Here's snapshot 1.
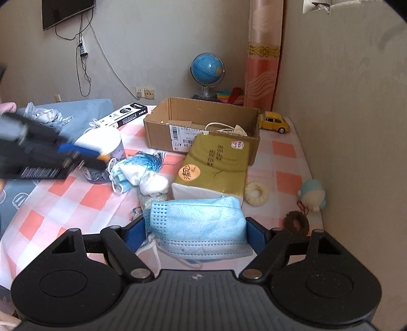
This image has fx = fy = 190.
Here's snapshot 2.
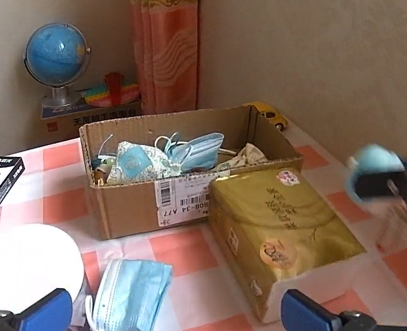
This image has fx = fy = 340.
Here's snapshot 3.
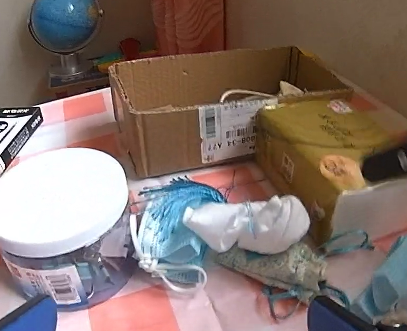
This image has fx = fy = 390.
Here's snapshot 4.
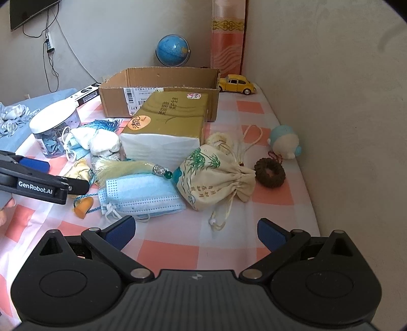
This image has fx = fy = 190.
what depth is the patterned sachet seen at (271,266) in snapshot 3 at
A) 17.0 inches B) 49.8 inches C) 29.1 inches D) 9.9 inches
D) 9.9 inches
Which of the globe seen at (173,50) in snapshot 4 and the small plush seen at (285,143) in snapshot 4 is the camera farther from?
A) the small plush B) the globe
B) the globe
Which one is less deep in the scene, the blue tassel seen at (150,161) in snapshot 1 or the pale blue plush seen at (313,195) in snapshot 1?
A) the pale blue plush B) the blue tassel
A) the pale blue plush
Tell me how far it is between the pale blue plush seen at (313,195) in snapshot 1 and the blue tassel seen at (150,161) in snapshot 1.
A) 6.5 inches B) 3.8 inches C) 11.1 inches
C) 11.1 inches
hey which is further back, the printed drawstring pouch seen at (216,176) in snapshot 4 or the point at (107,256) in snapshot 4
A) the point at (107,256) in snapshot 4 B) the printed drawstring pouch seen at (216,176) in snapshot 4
B) the printed drawstring pouch seen at (216,176) in snapshot 4
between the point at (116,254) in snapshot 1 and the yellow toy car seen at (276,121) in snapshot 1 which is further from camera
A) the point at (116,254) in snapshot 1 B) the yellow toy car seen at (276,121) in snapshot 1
B) the yellow toy car seen at (276,121) in snapshot 1
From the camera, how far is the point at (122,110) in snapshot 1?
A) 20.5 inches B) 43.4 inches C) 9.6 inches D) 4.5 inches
A) 20.5 inches
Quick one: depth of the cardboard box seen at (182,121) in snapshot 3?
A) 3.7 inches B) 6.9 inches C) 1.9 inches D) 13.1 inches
D) 13.1 inches
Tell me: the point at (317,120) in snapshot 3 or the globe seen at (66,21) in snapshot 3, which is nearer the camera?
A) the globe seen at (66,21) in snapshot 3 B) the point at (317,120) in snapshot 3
B) the point at (317,120) in snapshot 3
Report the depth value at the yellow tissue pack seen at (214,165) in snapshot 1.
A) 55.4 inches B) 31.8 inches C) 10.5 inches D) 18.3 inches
C) 10.5 inches
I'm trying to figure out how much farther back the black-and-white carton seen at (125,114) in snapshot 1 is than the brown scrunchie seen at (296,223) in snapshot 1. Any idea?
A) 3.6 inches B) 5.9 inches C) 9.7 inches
C) 9.7 inches
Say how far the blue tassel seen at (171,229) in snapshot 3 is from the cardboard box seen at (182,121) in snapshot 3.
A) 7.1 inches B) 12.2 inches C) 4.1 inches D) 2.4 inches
C) 4.1 inches
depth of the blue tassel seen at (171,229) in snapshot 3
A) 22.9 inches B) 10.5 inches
B) 10.5 inches
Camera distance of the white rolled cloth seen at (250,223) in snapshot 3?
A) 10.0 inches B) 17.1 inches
A) 10.0 inches
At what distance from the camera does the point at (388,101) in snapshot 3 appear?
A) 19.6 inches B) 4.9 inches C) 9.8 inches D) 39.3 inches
A) 19.6 inches
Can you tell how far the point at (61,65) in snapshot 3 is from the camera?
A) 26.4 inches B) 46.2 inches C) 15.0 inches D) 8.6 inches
B) 46.2 inches
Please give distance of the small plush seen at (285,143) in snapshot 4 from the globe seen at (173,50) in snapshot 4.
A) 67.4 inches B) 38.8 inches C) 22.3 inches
B) 38.8 inches
